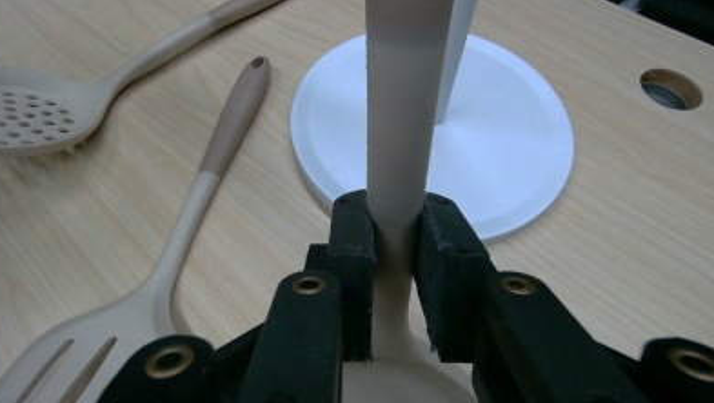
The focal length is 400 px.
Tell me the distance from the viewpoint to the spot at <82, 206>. 26.2 centimetres
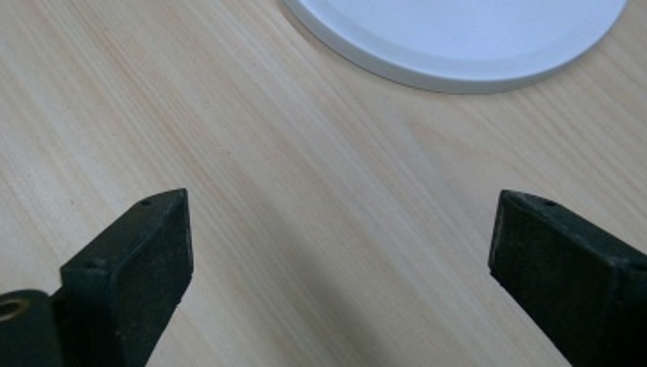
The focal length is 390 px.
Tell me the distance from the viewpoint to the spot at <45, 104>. 17.2 centimetres
